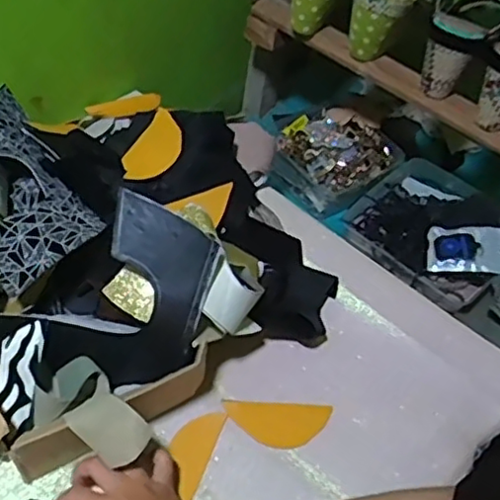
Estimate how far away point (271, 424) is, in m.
0.624
